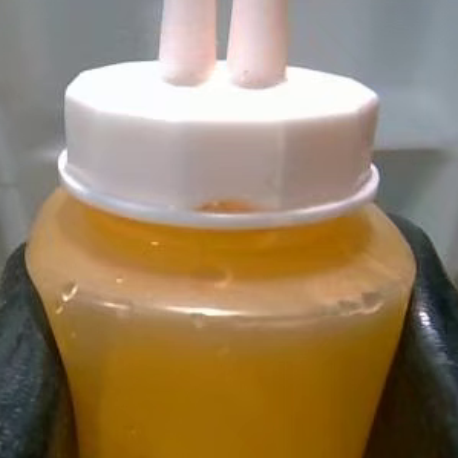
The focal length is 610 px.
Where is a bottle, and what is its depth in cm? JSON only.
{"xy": [221, 273], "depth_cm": 6.0}
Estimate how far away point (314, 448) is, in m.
0.067
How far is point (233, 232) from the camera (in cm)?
5.9
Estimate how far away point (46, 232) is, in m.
0.070
